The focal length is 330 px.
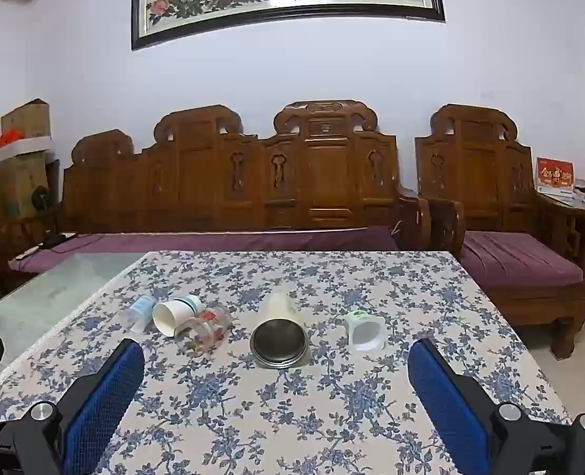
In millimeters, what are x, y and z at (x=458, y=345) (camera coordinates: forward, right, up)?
(503, 297, -189)

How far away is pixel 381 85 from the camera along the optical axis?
151.2 centimetres

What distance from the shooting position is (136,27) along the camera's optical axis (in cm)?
154.9

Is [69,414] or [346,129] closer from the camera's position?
[69,414]

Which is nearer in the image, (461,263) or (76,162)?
(461,263)

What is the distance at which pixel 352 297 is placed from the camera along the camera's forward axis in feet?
2.310

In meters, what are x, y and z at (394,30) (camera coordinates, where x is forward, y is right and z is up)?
(1.413, 0.552, 1.098)

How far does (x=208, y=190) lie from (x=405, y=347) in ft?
4.640

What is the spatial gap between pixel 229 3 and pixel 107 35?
87.4 centimetres

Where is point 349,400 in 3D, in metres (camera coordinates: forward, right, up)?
(0.412, 0.082, -0.228)

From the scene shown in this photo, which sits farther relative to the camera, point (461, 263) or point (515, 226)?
point (515, 226)

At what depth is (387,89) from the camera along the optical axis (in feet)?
4.960

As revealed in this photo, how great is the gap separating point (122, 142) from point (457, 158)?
6.291 ft

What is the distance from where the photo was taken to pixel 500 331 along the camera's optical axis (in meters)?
0.523

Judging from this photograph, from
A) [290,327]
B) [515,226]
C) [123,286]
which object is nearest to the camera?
[290,327]

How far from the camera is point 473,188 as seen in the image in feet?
4.883

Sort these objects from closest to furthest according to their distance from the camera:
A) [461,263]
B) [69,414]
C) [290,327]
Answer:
[69,414] < [290,327] < [461,263]

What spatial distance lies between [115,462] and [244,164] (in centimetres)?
152.3

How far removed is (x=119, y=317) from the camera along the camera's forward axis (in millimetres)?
635

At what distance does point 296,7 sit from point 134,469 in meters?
1.927

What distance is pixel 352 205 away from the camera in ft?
5.216

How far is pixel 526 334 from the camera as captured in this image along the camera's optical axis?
1.049 meters

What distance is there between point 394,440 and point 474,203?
1.480 meters
